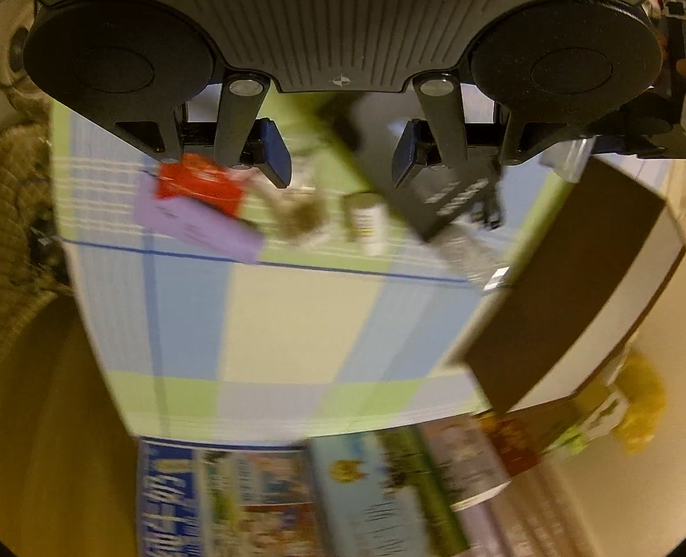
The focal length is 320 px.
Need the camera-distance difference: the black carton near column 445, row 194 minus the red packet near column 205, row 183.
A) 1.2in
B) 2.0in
A
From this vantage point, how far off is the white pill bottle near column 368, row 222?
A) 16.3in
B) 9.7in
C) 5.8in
B
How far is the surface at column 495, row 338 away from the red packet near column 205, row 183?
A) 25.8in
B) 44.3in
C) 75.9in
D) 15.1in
D
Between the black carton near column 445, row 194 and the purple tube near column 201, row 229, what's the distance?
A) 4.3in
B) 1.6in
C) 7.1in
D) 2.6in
C
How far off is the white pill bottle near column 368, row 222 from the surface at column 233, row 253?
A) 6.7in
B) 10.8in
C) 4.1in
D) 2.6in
C
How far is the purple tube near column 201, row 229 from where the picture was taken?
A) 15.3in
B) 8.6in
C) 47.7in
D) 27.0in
B
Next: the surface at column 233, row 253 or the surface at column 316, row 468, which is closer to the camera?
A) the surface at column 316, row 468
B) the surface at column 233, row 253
B
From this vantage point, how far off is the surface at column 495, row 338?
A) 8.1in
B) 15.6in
B
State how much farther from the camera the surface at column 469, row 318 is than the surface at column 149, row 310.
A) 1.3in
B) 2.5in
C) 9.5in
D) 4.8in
D
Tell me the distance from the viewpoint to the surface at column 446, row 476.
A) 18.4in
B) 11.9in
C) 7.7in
A
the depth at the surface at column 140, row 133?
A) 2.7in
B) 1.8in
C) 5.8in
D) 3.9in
A
